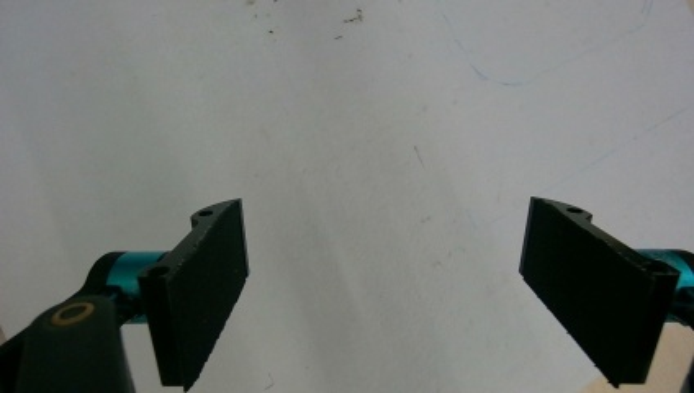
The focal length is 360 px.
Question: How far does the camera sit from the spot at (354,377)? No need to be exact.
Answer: 201 mm.

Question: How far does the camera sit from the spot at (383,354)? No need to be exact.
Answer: 205 mm.

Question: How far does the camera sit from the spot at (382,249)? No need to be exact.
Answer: 212 mm.

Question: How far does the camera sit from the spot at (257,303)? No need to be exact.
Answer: 196 mm.

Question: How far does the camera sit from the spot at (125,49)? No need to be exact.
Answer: 198 mm.

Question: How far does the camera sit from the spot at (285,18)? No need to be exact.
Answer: 218 mm.

